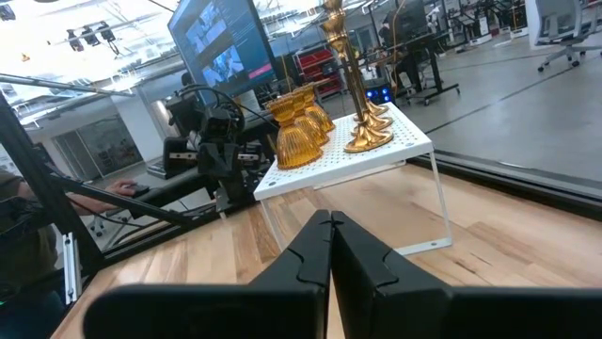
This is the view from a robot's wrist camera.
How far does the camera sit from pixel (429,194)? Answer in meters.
0.507 m
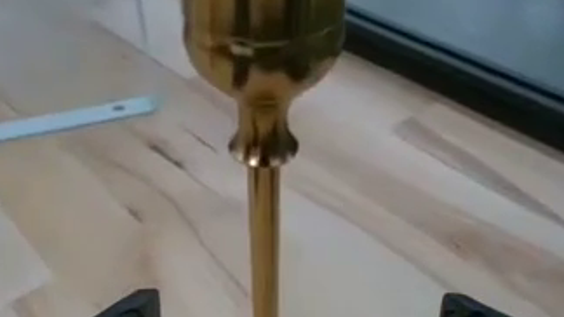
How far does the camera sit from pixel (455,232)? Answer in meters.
0.250 m
